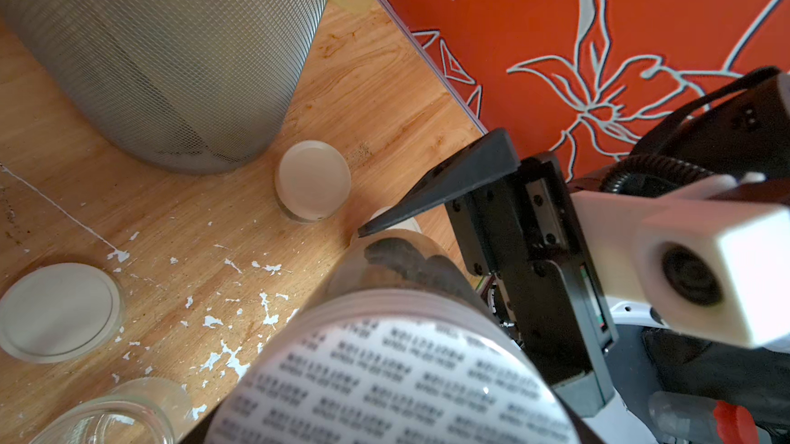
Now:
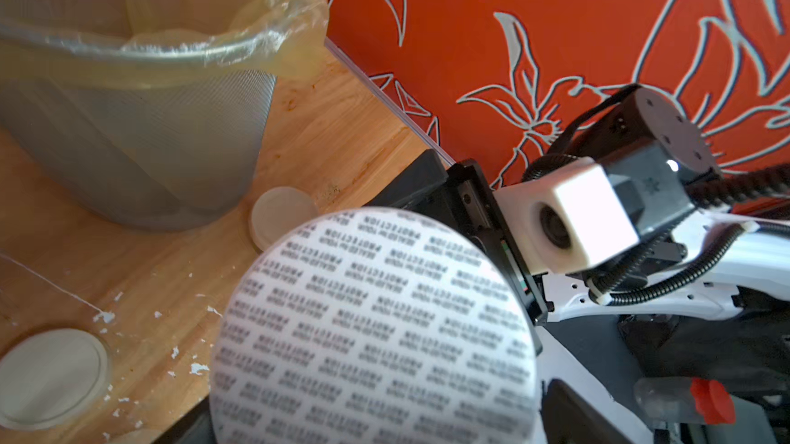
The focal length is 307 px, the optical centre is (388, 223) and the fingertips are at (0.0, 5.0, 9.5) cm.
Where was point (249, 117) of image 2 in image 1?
[289, 50]
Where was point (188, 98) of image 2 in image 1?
[225, 13]
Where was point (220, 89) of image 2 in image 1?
[263, 7]
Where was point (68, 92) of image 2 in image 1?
out of view
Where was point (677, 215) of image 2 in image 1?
out of view
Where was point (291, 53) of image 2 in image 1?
out of view
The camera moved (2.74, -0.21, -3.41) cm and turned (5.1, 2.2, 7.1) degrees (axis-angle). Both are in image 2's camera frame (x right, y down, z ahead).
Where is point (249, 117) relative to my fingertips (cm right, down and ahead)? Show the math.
Match in image 1: (289, 50)
Lens distortion: small, but non-square pixels can throw off triangulation
Estimated depth: about 28.2 cm
Right of the camera: about -12.9 cm
Down from the camera: about -9.2 cm
From the fingertips = (right, down, depth) - fingertips = (-12.9, -9.2, 28.2) - (0.0, 5.0, 9.5) = (-12.9, -14.2, 18.7) cm
Between the fingers? no
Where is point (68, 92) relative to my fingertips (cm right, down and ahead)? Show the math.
Match in image 1: out of view, so can't triangulate
Estimated depth: about 18.2 cm
Right of the camera: about -19.1 cm
Down from the camera: about -7.3 cm
From the fingertips = (right, down, depth) - fingertips = (-19.1, -7.3, 18.2) - (0.0, 5.0, 9.5) = (-19.1, -12.3, 8.7) cm
Between the fingers? no
